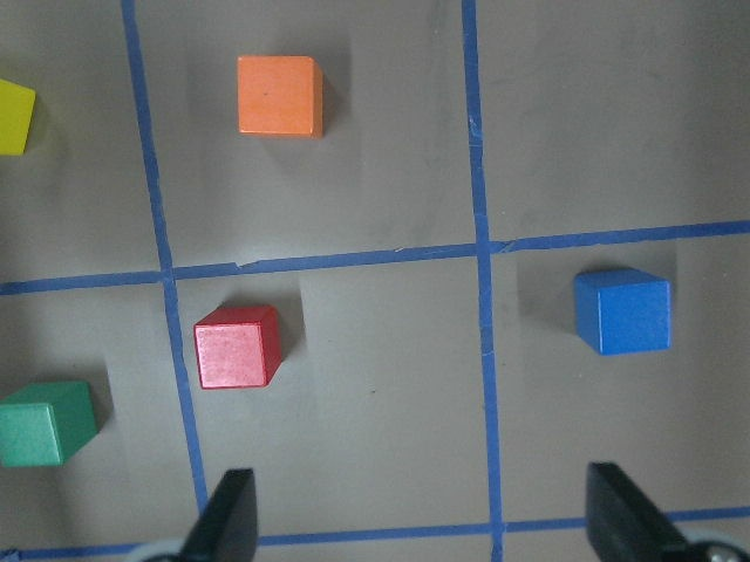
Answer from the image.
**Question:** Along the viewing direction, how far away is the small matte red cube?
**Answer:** The camera is 382 millimeters from the small matte red cube.

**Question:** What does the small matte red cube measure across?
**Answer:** Best guess: 61 millimeters.

